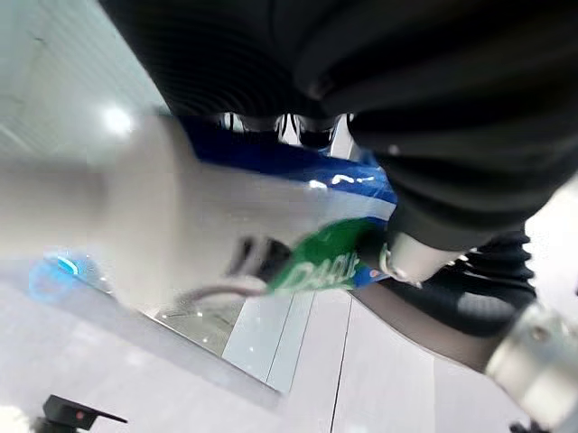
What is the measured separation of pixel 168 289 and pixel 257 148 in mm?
59

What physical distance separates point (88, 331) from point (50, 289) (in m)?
0.07

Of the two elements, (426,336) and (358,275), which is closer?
(358,275)

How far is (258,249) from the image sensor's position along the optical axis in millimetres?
93

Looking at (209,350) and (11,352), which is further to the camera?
(209,350)

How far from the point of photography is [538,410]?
0.556ft

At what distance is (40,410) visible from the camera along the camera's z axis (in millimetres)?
317

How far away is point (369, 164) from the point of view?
5.36 inches

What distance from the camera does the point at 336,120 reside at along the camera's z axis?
0.12 meters

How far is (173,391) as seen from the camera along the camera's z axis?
1.448 ft

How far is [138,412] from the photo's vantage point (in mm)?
397

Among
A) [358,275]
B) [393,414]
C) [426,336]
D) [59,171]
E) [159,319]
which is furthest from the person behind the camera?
[393,414]

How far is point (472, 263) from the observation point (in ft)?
0.72

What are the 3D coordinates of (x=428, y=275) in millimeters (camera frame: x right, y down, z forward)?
(60, 19, 129)

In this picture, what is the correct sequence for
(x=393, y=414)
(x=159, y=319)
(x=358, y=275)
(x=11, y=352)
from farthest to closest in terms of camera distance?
(x=393, y=414) > (x=159, y=319) > (x=11, y=352) > (x=358, y=275)

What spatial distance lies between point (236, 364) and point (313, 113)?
0.55 m

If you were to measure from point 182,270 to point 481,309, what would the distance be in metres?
0.20

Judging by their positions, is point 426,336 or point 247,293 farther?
point 426,336

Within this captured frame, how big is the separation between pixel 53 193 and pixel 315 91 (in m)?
0.07

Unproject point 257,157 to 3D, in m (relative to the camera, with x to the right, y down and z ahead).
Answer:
(-0.012, -0.024, 0.087)

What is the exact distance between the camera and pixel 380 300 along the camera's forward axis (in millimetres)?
241

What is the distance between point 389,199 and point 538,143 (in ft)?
0.26

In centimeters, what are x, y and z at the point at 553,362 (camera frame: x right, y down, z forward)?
(15.1, 7.5, 16.7)
